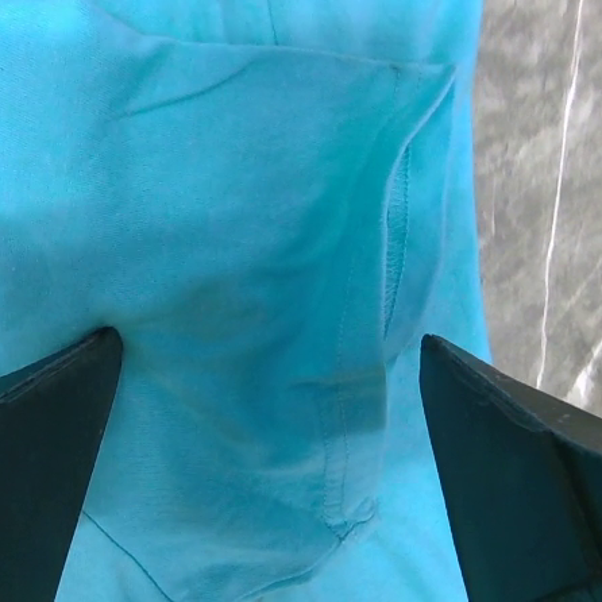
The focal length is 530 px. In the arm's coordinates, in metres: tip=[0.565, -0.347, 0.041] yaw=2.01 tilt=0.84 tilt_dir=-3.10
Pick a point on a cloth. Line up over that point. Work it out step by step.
Cloth: at (261, 224)
Spot straight below the gripper: (253, 335)
Gap right in the image ≈ 0.001 m
Gap up in the image ≈ 0.034 m
Image right, in the arm's axes = (cos(yaw), sin(yaw)) = (cos(2.01), sin(2.01)) = (-0.425, 0.905)
Image up, in the arm's axes = (-sin(yaw), cos(yaw)) = (-0.905, -0.425)
Move = gap right * image right + gap up * image up = 0.001 * (-0.425, 0.905) + 0.034 * (-0.905, -0.425) = (-0.031, -0.014) m
Goal = tip + move = (0.565, -0.347) + (-0.031, -0.014) = (0.534, -0.361) m
Length of the move = sqrt((-0.031)^2 + (-0.014)^2) = 0.034 m
Lined up before the move (within 0.02 m)? 0.034 >= 0.02, so no
